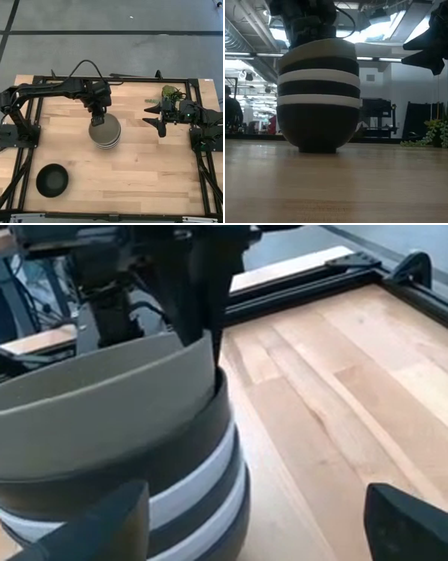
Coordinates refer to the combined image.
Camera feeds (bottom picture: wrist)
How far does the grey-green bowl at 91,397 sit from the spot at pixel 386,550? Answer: 147mm.
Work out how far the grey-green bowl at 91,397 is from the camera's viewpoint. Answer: 207mm.
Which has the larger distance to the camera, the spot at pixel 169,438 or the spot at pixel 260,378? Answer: The spot at pixel 260,378.
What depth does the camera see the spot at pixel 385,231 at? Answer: 3285mm.
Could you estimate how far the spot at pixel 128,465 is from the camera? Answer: 223mm.
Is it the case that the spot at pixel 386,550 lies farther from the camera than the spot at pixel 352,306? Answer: No.
